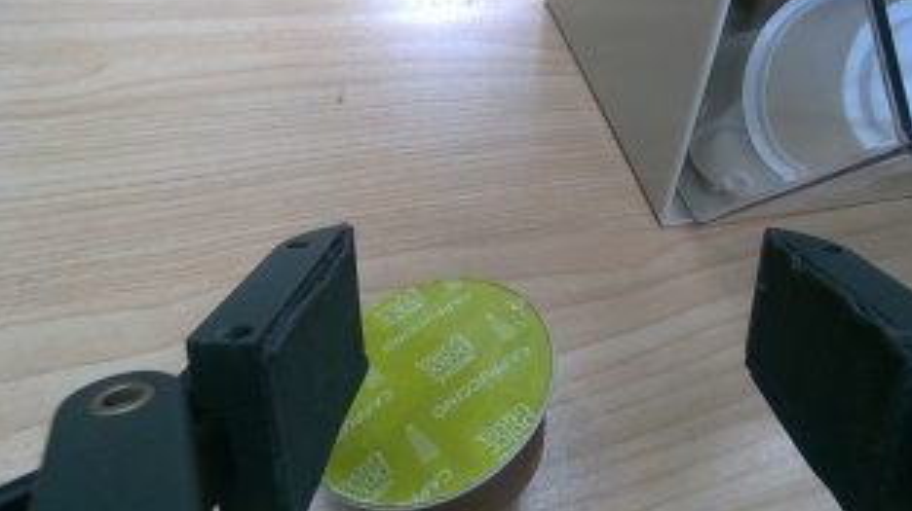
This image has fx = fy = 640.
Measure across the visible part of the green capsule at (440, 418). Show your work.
True size ≈ 4.7 cm
Edges: (419, 506), (475, 279)
Size in the image = √((475 − 419)² + (506 − 279)²) = 234 px
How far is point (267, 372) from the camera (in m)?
0.071
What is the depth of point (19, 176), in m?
0.179
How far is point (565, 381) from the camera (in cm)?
16.7
